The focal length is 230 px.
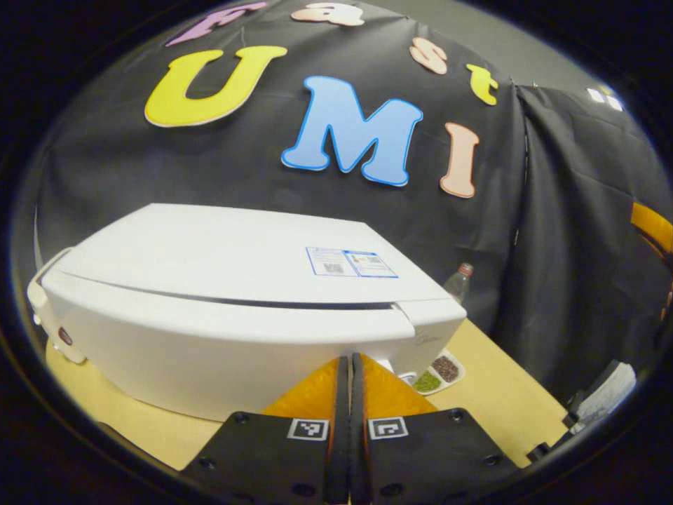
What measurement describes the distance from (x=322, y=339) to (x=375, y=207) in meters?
0.513

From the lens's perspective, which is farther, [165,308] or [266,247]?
[266,247]

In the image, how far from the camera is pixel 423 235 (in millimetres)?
659

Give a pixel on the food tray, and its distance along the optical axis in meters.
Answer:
(432, 369), 0.401 meters

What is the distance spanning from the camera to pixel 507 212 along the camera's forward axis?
2.347 ft

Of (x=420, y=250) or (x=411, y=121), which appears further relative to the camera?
(x=420, y=250)

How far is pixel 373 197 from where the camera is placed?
0.578m

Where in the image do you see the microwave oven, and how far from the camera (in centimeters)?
(233, 308), 13.3 centimeters

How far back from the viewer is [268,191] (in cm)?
48.9

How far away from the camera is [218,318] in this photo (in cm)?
12.1

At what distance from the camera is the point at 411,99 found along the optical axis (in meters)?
0.503

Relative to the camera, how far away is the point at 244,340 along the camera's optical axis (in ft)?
0.385

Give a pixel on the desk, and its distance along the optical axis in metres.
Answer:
(491,393), 0.326 metres

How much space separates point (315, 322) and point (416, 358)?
0.128 m

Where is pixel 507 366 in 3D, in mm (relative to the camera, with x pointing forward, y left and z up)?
(418, -483, -369)

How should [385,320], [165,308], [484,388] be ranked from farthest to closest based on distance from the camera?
[484,388] → [385,320] → [165,308]

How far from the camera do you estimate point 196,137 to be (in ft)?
1.225

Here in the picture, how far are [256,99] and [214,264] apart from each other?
1.575ft

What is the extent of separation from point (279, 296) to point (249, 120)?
1.590ft

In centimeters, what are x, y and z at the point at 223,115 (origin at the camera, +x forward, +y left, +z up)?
(37.2, 26.3, 35.6)
